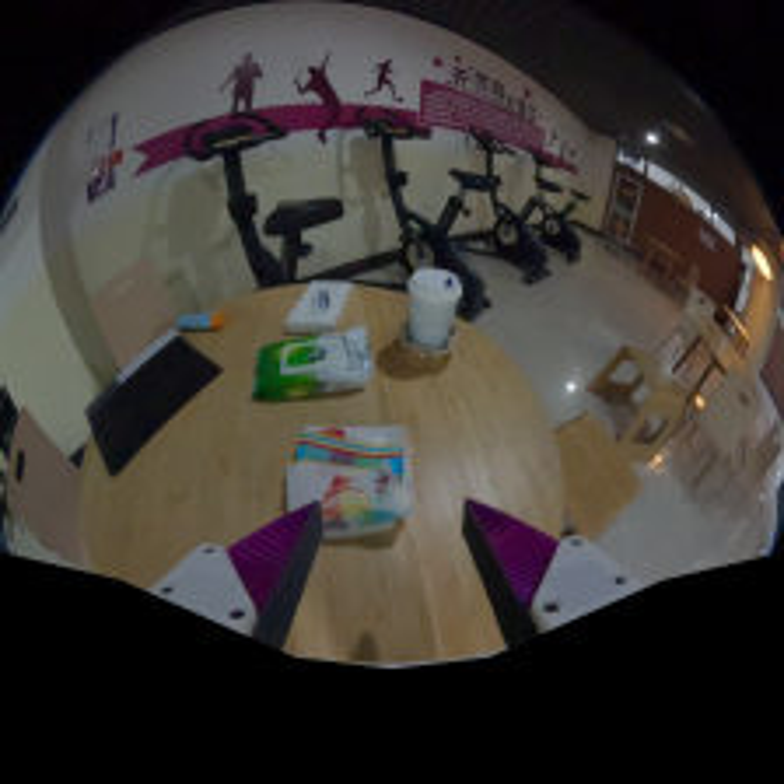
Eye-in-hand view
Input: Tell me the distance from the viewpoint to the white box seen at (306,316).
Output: 23.9 inches
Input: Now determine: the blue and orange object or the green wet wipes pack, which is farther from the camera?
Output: The blue and orange object
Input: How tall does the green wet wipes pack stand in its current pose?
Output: 1.9 inches
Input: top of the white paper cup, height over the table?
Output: 6.2 inches
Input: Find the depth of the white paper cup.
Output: 18.2 inches
